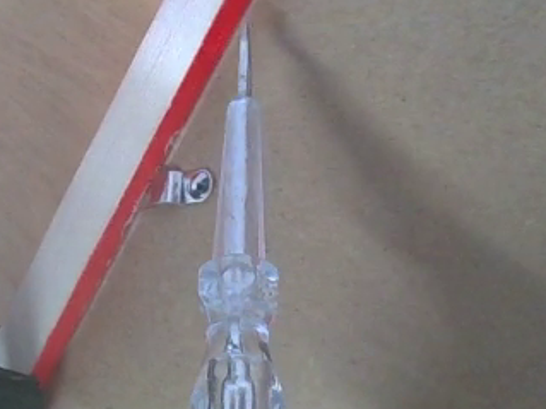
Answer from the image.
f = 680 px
Q: Is the spot at pixel (288, 103) at less than 70 mm from the camera? Answer yes or no.
A: No
Q: How far from the camera would you say the spot at pixel (139, 35) is?
A: About 177 mm.
Q: Distance of the spot at pixel (175, 225) from the lens?
A: The spot at pixel (175, 225) sits about 150 mm away.
Q: I'd like to know the distance between the spot at pixel (385, 247) and the spot at pixel (139, 35).
A: Roughly 89 mm.
Q: What's the depth of the spot at pixel (96, 401) in this frame?
A: The depth is 155 mm.
Q: Give me the range from the camera to the spot at pixel (343, 385).
A: Its depth is about 128 mm.
Q: Quick sanity check: the spot at pixel (86, 29) more than 100 mm out from the camera? Answer yes or no.
A: Yes
Q: Let me check the distance from the spot at pixel (343, 385) to the spot at pixel (96, 401).
A: That's roughly 63 mm.
